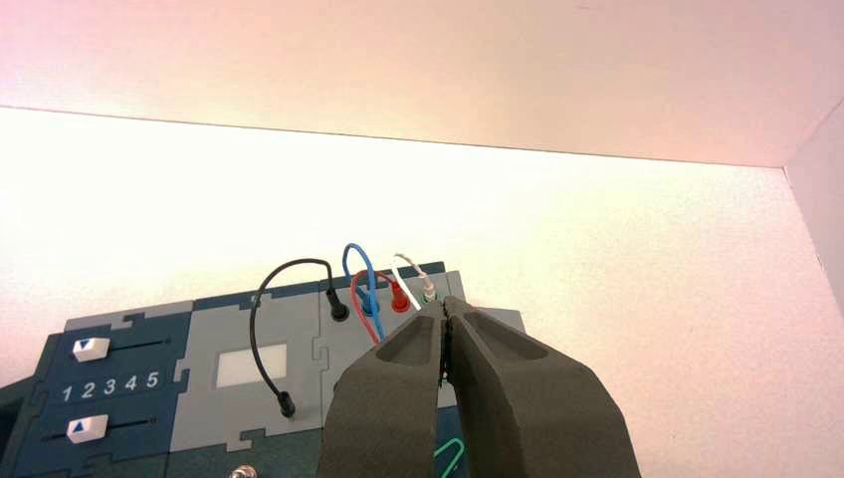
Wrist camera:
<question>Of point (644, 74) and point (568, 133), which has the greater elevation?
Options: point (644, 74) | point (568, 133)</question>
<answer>point (644, 74)</answer>
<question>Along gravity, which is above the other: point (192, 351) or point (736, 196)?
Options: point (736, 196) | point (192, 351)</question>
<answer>point (192, 351)</answer>
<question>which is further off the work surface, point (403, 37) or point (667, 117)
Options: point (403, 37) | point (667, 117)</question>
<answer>point (403, 37)</answer>
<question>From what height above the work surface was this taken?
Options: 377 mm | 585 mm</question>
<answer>377 mm</answer>
